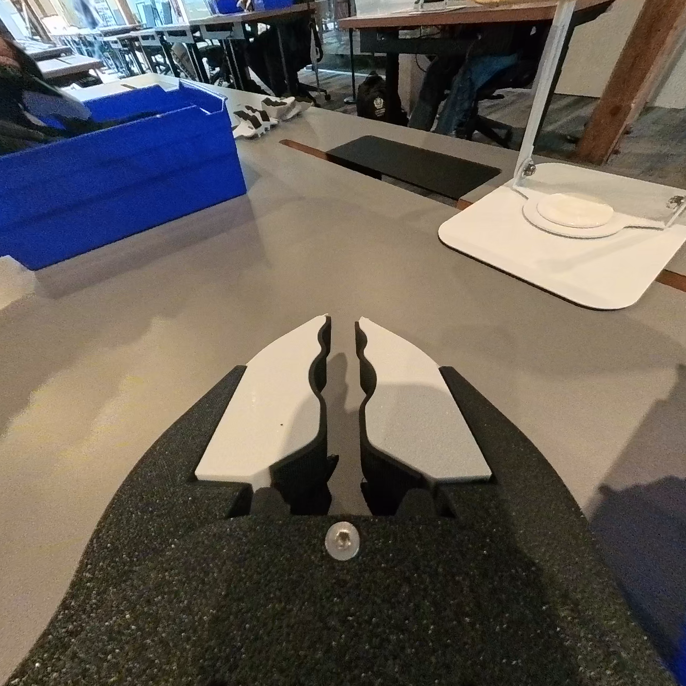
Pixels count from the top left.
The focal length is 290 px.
Pixel 247,414: less than 0.053 metres from camera? Return JSON. -> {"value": false}
From the camera's point of view, is pixel 38,60 more than 4.8 metres away? Return JSON. -> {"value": false}
Who is nearer to the camera, pixel 434,368 or pixel 457,26? Return JSON. -> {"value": "pixel 434,368"}
